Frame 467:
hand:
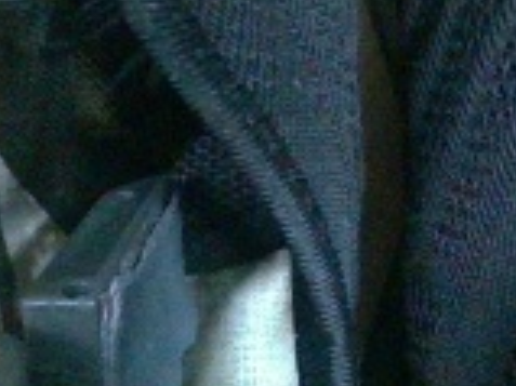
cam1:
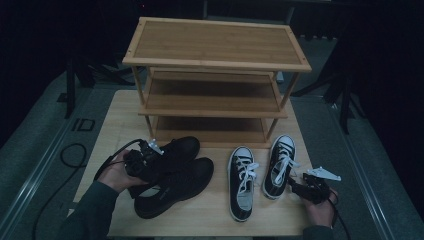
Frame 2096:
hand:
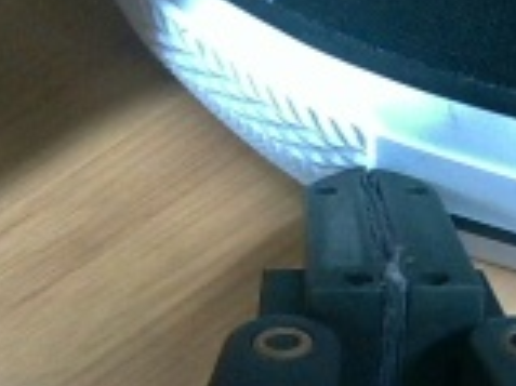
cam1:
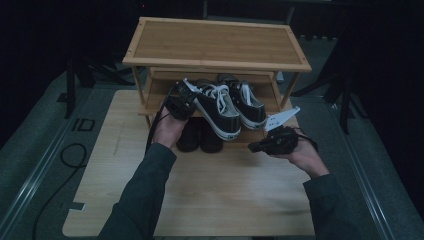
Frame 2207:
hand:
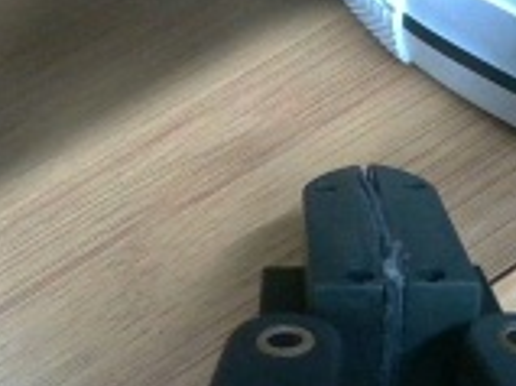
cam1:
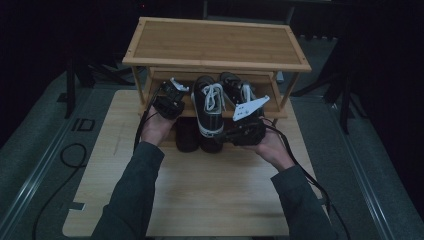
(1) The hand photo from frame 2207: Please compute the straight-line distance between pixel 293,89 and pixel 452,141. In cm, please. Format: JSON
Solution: {"result_cm": 3.5}
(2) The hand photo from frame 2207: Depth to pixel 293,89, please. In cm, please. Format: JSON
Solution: {"result_cm": 14.7}
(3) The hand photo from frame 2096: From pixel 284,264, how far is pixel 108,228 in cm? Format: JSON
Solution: {"result_cm": 3.9}
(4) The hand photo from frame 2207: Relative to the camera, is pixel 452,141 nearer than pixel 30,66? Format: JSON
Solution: {"result": true}
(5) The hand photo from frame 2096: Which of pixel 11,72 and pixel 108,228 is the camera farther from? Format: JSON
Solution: {"result": "pixel 11,72"}
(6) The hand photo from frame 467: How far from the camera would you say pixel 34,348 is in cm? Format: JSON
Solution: {"result_cm": 7.2}
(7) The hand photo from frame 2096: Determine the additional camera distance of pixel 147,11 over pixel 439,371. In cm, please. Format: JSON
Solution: {"result_cm": 5.6}
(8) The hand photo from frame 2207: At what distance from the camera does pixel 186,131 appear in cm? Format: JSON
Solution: {"result_cm": 14.7}
